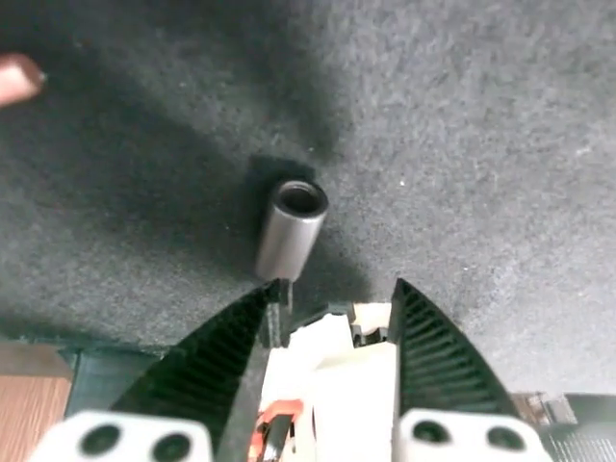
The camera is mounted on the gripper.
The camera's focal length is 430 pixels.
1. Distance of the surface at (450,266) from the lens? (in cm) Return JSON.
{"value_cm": 18.9}
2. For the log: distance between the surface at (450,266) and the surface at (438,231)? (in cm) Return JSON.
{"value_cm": 2.9}
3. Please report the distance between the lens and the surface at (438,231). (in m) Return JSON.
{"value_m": 0.167}
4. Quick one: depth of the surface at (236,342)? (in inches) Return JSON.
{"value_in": 4.2}
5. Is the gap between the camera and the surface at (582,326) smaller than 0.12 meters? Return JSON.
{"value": false}
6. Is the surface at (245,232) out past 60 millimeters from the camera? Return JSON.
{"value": true}
